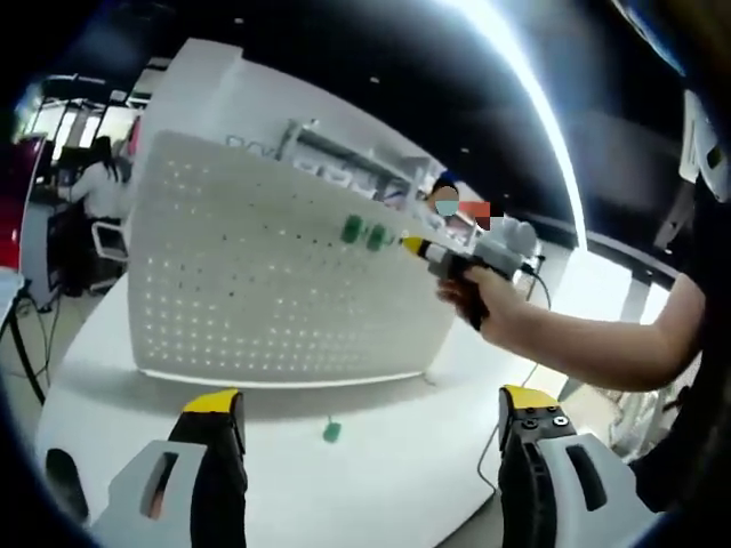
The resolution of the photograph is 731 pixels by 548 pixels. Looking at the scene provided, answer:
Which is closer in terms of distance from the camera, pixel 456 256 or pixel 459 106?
pixel 456 256

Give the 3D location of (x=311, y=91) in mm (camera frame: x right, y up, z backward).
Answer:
(-682, 2219, -2192)

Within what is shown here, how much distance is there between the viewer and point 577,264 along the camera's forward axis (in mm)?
3881

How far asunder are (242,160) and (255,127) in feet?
8.60

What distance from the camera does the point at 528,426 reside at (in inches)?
2.56

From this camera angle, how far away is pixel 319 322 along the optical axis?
1.329 feet

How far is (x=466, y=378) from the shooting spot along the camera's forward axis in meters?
0.71

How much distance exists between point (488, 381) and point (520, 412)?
0.81m

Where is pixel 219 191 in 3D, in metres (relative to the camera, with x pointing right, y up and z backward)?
(-0.188, 0.111, -0.251)

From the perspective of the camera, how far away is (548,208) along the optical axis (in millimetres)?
3435

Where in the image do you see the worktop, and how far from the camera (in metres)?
[377, 480], 0.275 metres

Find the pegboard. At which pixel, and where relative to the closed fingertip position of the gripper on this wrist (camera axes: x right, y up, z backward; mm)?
(274,285), offset (-136, 41, -216)

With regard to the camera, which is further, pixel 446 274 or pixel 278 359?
pixel 278 359

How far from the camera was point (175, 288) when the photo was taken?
0.844ft

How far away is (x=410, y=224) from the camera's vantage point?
433mm

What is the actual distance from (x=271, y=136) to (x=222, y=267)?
2.65 metres

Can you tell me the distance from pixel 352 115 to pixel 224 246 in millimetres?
3043

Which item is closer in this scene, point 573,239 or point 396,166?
point 396,166

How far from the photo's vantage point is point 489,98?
176.4 centimetres
